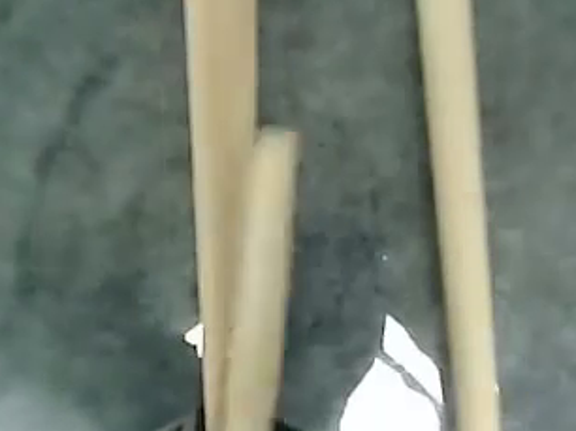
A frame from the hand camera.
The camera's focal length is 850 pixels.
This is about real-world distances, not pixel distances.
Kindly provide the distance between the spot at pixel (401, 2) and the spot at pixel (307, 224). 27 mm
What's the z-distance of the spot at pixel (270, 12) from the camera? 94 mm
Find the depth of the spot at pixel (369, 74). 97 mm
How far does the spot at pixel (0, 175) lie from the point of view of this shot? 97 mm
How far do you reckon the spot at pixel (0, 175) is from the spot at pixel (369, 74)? 43 mm
